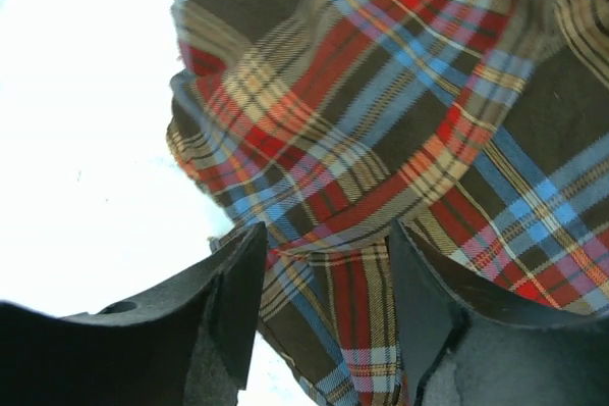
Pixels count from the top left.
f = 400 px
(1) Can you see if the plaid @ <446, 84> is left of the fingertips?
A) Yes
B) No
Solution: B) No
(2) how far ahead along the gripper direction is the plaid @ <446, 84>
A) 0.065 metres
B) 0.117 metres
Solution: A) 0.065 metres
